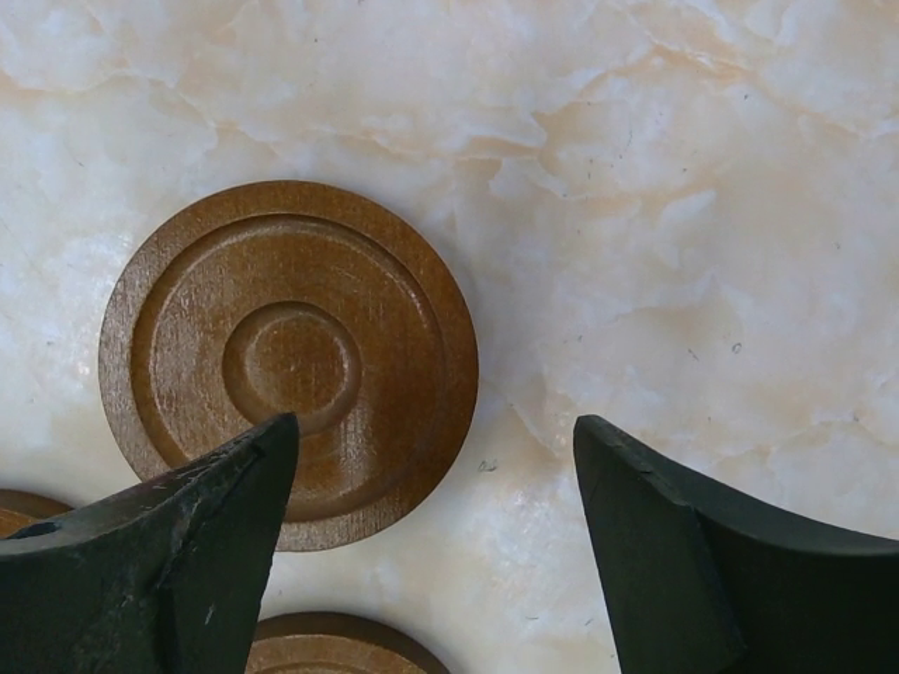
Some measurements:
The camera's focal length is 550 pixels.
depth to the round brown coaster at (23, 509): 16.4 cm
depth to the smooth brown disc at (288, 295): 16.0 cm
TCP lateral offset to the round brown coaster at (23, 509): 12.5 cm to the left
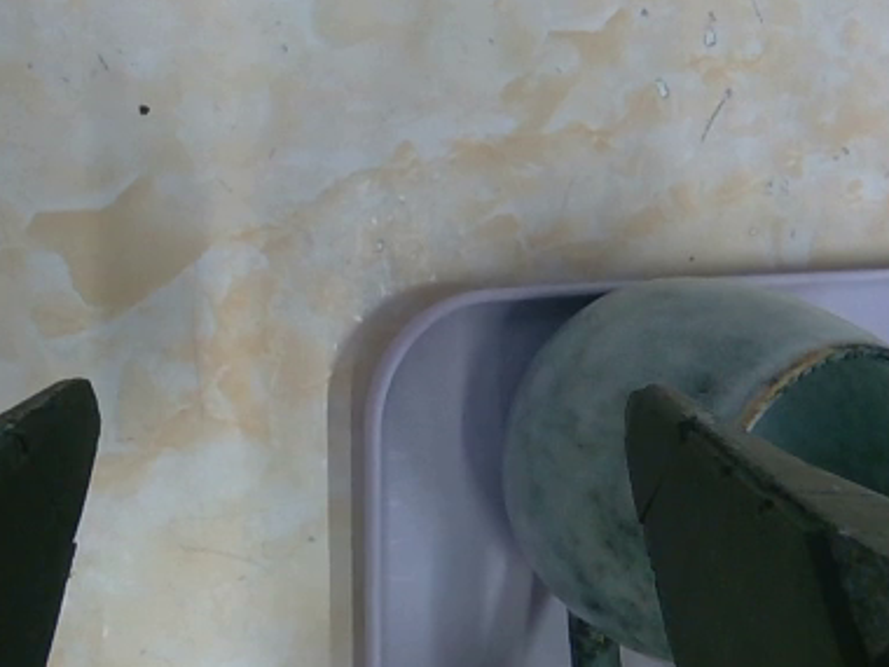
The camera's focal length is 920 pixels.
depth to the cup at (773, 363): 18.7 cm
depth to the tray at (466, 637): 26.4 cm
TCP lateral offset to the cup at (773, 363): 8.5 cm to the right
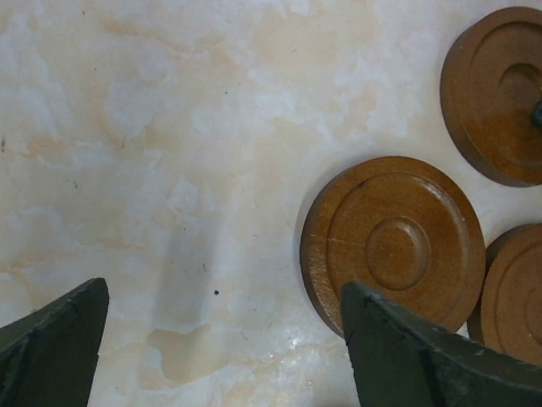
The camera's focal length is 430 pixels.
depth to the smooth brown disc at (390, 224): 23.8 cm
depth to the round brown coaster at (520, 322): 25.1 cm
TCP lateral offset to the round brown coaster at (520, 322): 17.5 cm to the right
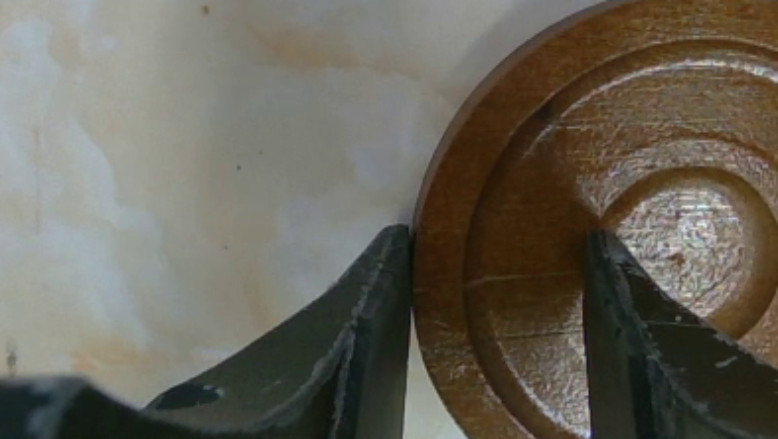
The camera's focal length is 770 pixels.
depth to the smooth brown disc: 14.5 cm
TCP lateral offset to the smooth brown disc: 4.1 cm to the right
